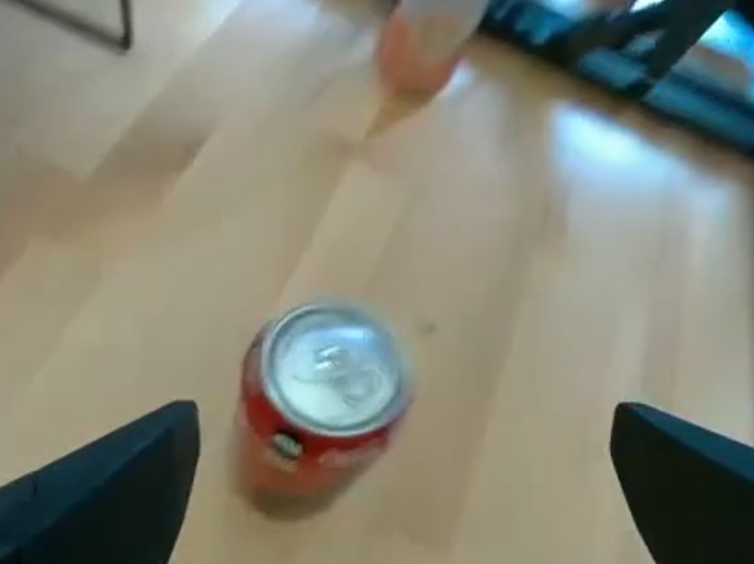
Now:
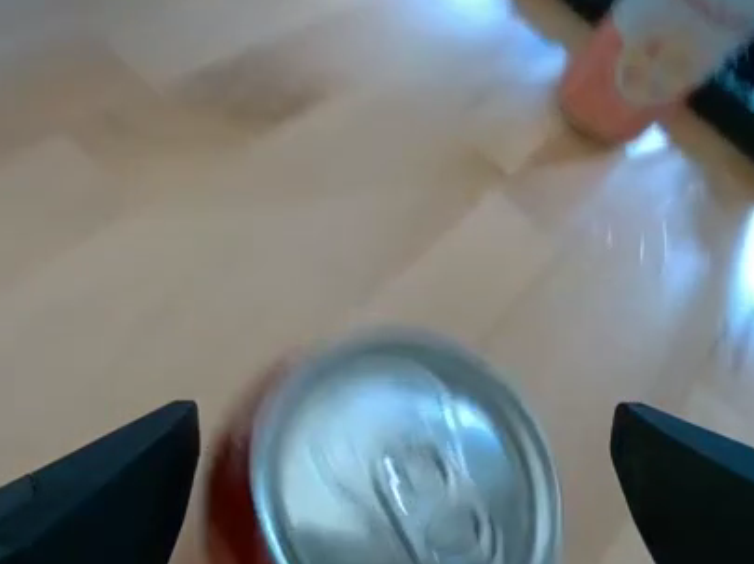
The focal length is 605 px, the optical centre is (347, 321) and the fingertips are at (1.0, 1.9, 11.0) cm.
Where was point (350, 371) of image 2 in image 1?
[292, 330]
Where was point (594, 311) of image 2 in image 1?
[451, 225]
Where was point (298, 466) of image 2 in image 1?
[280, 377]
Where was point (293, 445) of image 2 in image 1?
[278, 372]
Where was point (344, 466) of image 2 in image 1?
[301, 371]
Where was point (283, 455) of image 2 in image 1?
[276, 375]
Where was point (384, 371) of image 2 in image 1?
[309, 323]
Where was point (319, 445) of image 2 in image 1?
[289, 367]
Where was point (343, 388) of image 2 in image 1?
[291, 339]
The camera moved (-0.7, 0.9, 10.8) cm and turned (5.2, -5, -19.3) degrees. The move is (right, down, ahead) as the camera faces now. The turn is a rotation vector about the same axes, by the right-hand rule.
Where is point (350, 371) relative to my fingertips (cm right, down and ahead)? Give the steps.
Same point in image 1: (292, 330)
Lens distortion: small, but the point shifts too little to triangulate reliably
Depth by eye ≈ 10.9 cm
Right of the camera = (x - centre x) * depth / focal length = (350 - 347) * 10.9 / 605 = 0.1 cm
Down from the camera = (y - centre y) * depth / focal length = (371 - 321) * 10.9 / 605 = 0.9 cm
From the fingertips = (right, down, depth) - fingertips = (0.1, 0.9, 10.9) - (1.0, 1.9, 11.0) = (-0.9, -1.0, -0.1) cm
Between the fingers? yes
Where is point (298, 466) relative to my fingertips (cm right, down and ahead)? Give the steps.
Same point in image 1: (280, 377)
Lens distortion: small
Without the rotation = (280, 377) rotated by (-5.2, 5, 19.3) degrees = (308, 415)
Shift in y = 415 - 466 = -51 px
Pixels from centre = 415 - 321 = 94 px
Depth = (focal length * move down - pixels from centre * move ahead) / shift = (605 * 0.9 - 94 * 10.8) / (-51) = (544.5 - 1015.2) / (-51) = -470.7 / (-51) = 9.2 cm
Right of the camera = (x - centre x) * depth / focal length = (298 - 347) * 9.2 / 605 = -0.7 cm
Down from the camera = (y - centre y) * depth / focal length = (466 - 321) * 9.2 / 605 = 2.2 cm
From the fingertips = (right, down, depth) - fingertips = (-0.7, 2.2, 9.2) - (1.0, 1.9, 11.0) = (-1.7, 0.3, -1.8) cm
Between the fingers? yes
